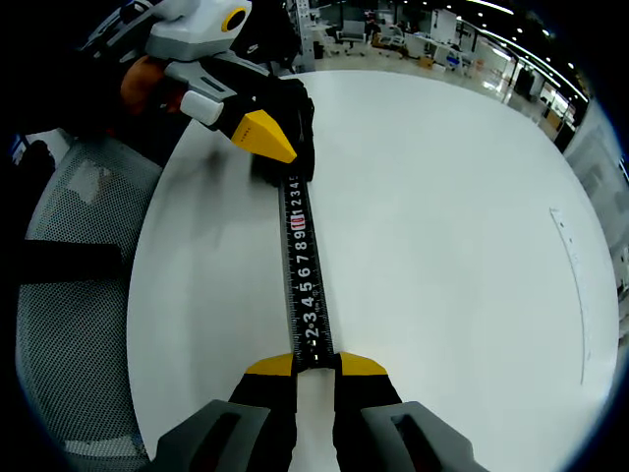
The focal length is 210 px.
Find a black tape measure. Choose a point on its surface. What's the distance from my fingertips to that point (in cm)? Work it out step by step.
Where the fingertips would meet: at (322, 347), depth: about 12.5 cm
Black tape measure: at (313, 353), depth: about 10.6 cm
Ahead = object depth - fingertip depth = 10.6 - 12.5 = -1.9 cm
Right of the fingertips: about -0.6 cm
Down from the fingertips: about -0.5 cm
Straight-line distance = sqrt(ahead^2 + right^2 + down^2) = sqrt((-1.9)^2 + (-0.6)^2 + (-0.5)^2) = 2.1 cm
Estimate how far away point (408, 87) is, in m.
0.297
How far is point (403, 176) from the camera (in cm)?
18.8
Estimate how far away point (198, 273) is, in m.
0.159
